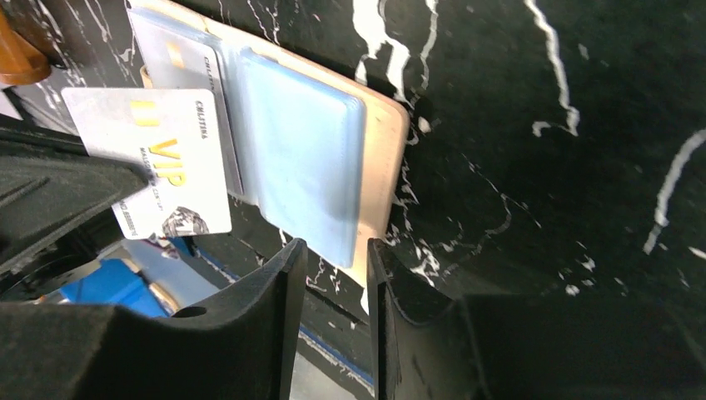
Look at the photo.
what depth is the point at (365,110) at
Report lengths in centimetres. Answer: Looks like 12.2 centimetres.
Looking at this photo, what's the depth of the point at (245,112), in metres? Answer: 0.160 metres, roughly.
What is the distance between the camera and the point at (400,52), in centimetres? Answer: 10.9 centimetres, roughly.
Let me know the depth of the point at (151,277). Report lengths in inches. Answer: It's roughly 26.7 inches from the lens.
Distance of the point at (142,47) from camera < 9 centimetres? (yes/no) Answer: No.
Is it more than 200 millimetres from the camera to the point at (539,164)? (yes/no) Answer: No.
